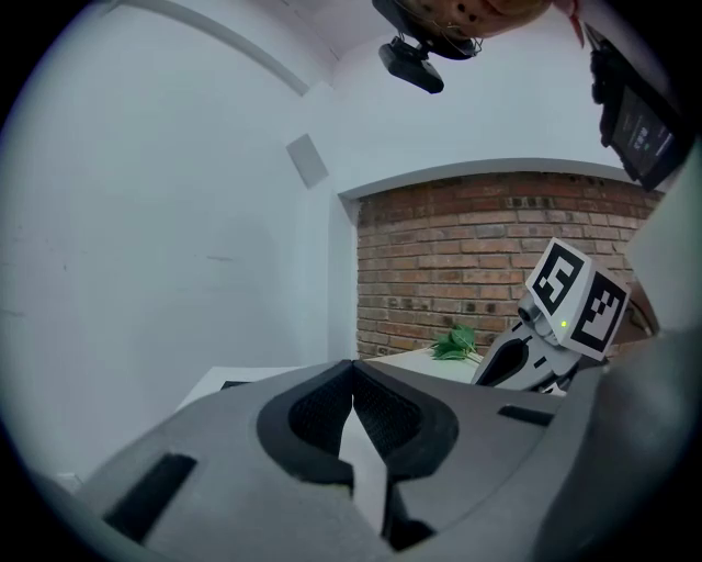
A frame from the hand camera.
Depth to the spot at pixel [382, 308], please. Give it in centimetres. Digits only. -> 74.6
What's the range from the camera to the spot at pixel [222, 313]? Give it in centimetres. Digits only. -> 44.5
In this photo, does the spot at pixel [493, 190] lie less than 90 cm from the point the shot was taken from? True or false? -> true
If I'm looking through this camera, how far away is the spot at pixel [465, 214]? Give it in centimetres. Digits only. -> 56.0
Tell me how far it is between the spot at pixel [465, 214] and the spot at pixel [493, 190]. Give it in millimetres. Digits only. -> 162
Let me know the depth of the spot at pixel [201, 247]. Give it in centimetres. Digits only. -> 39.4
